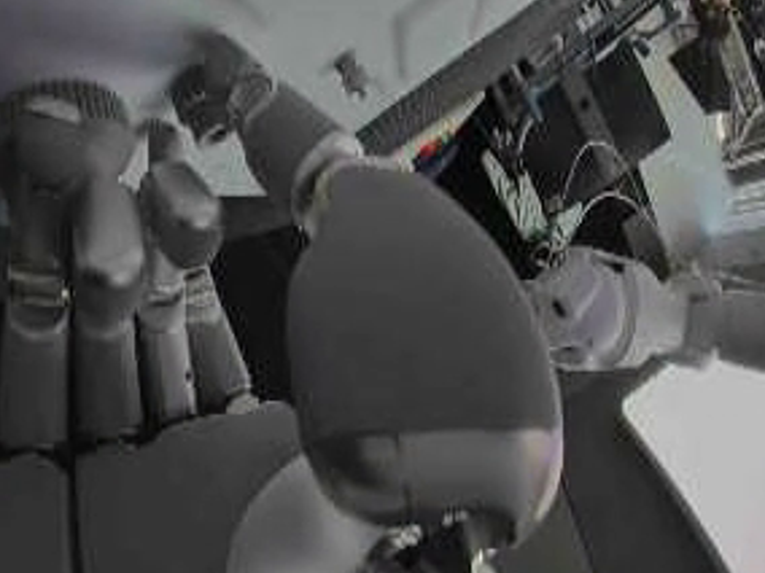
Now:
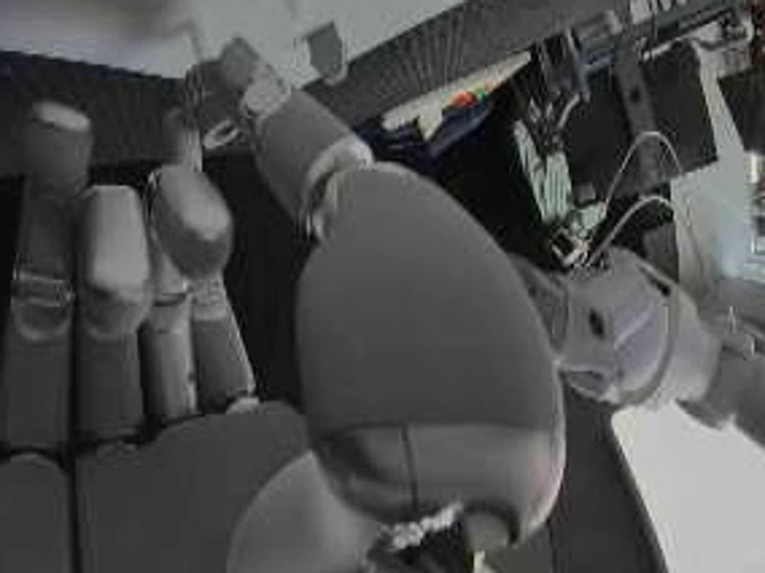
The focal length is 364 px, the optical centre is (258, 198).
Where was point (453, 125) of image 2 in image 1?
[424, 171]
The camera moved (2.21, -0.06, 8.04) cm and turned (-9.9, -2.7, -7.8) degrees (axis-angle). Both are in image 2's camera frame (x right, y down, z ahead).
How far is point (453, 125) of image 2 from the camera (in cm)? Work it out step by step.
In image 1: (424, 171)
Lens distortion: too large to triangulate
Estimated depth ≈ 153.0 cm
